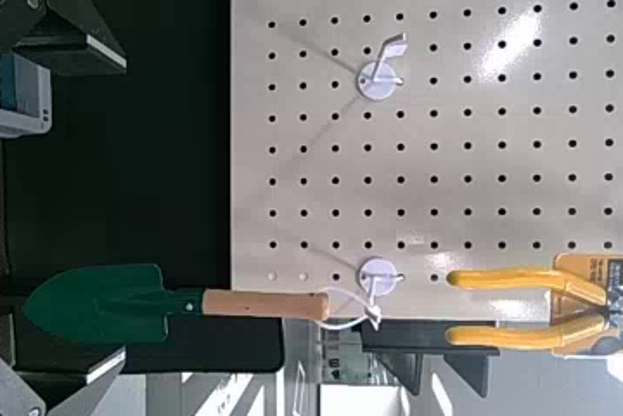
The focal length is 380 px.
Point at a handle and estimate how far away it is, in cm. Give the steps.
Position in the image: (231, 304)
Edge pixels: (203, 302), (327, 307)
Span in pixels = √((327 - 203)² + (307 - 302)²) = 124 px
Actual span ≈ 8.8 cm
Depth = focal length · actual span / span in pixels = 380 · 8.8 / 124 = 27.0 cm
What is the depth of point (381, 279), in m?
0.333
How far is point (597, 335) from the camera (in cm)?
23.9
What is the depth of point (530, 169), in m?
0.321
